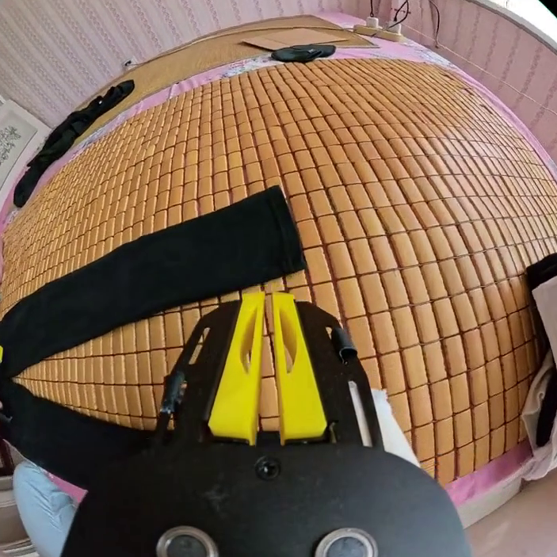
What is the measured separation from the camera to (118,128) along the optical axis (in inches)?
16.61

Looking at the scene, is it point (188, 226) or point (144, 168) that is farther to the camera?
point (144, 168)

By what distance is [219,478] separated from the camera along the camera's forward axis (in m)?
0.037

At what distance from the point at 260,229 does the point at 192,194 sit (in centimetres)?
11.6

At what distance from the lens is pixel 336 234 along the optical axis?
0.214 m

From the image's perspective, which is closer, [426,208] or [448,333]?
[448,333]

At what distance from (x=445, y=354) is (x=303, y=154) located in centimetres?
27.2

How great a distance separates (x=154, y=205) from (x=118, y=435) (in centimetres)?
30.2

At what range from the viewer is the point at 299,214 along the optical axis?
9.11 inches

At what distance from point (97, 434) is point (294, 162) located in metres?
0.426

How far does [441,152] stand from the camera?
0.232 metres

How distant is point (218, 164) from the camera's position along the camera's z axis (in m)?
0.282

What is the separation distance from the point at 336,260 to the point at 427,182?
0.159 m

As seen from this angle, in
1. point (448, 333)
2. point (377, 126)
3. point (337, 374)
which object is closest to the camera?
point (337, 374)

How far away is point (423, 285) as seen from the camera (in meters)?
0.184

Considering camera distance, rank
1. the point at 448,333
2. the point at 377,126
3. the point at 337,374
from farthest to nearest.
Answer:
the point at 377,126, the point at 448,333, the point at 337,374

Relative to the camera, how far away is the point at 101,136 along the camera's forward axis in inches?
17.41

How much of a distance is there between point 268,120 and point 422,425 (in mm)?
424

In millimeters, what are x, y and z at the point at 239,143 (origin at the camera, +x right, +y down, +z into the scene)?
(-55, -201, 294)

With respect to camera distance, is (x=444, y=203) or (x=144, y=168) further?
(x=144, y=168)

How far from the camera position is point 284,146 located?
27.1 cm

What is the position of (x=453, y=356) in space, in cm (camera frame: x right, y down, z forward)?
(16.0, 6.8, 15.8)

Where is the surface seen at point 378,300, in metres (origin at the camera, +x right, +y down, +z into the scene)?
(0.089, 0.019, 0.187)
